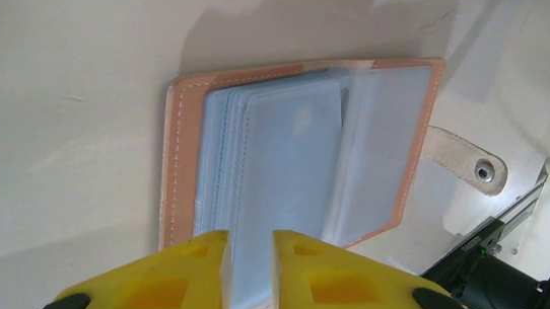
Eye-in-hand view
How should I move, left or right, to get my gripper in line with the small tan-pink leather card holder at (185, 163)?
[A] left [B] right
[A] left

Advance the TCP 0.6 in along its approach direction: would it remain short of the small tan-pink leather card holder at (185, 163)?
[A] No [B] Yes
[B] Yes

